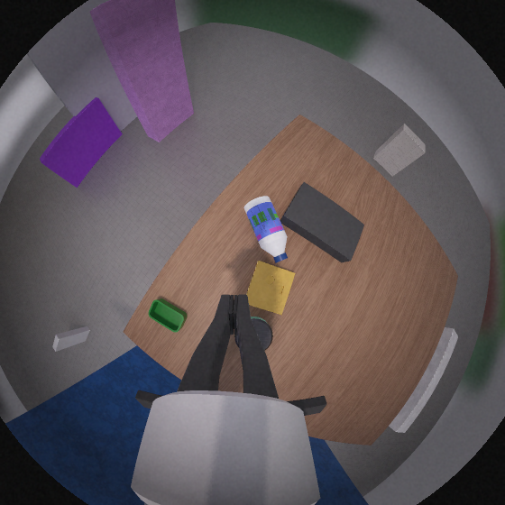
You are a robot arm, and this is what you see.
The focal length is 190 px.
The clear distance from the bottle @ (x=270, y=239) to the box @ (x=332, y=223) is 0.9 cm.
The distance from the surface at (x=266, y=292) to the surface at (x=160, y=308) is 25.5 cm.
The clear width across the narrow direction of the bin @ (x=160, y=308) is 4.0 cm.
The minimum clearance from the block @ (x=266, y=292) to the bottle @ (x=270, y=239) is 0.8 cm.
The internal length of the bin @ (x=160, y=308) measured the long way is 7.5 cm.
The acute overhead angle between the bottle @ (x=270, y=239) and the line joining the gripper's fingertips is 68°.
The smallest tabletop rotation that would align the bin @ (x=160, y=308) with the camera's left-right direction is 26°.
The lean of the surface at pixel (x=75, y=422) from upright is 0°.
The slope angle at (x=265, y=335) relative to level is 0°.
